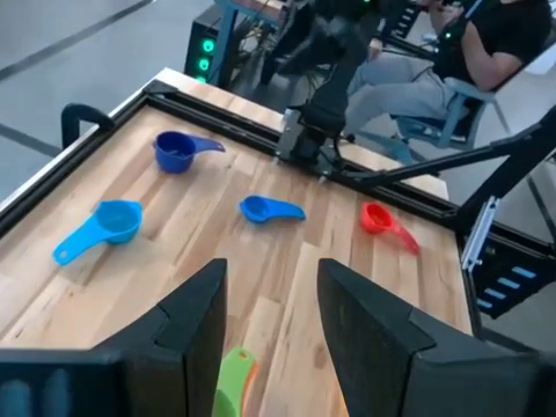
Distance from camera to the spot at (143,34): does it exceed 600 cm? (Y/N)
N
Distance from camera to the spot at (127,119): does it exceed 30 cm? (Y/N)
Y
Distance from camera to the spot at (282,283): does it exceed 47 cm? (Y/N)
Y
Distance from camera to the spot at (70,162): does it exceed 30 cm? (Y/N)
Y
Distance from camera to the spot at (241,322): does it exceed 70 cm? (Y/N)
N
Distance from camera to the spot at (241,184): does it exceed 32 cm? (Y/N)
Y
